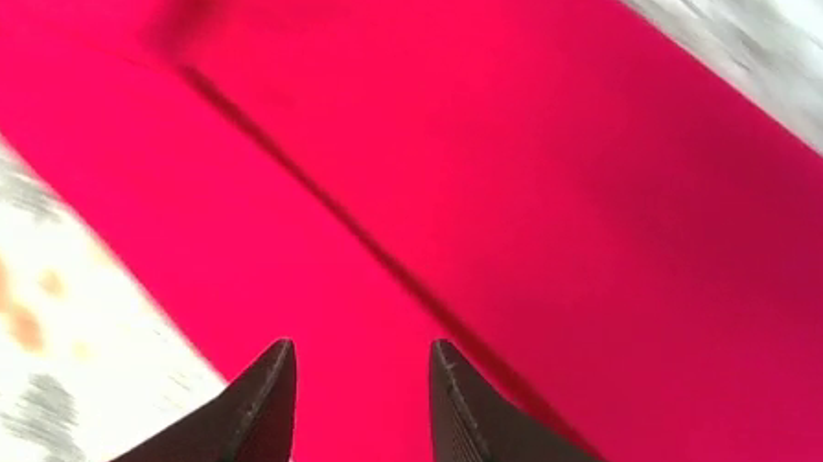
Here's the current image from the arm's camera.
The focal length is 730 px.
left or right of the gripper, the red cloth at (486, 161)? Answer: Right
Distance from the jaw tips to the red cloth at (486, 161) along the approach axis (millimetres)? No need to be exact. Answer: 108 millimetres
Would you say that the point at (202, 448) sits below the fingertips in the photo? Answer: Yes
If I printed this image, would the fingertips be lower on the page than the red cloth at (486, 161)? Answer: Yes
